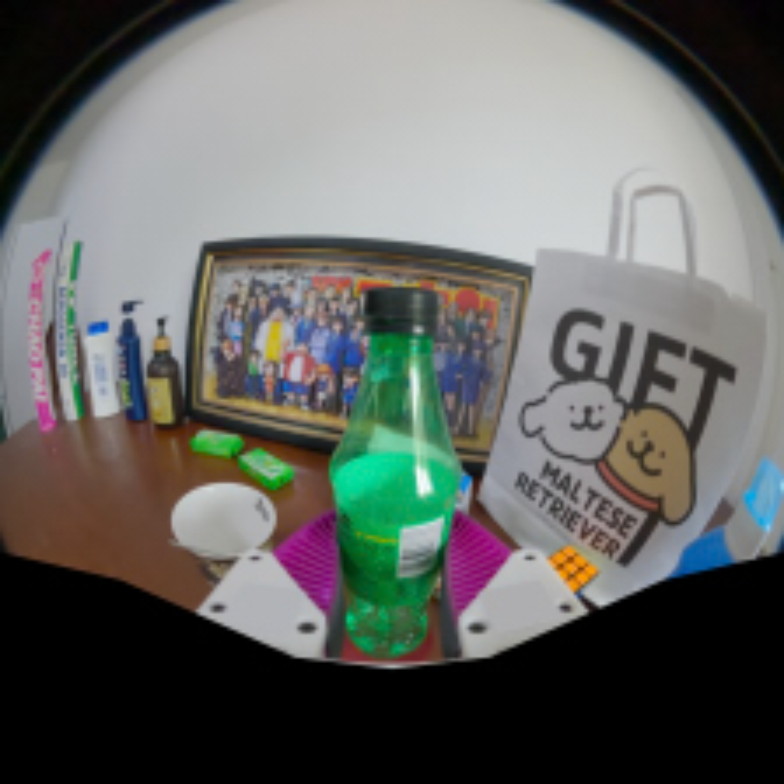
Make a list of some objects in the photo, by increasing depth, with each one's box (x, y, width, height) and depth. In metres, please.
white paper cup: [172, 483, 104, 77], 0.241 m
green candy packet: [238, 448, 56, 42], 0.402 m
green candy packet: [189, 430, 56, 28], 0.428 m
brown pump bottle: [147, 318, 39, 109], 0.449 m
framed group photo: [186, 238, 346, 234], 0.491 m

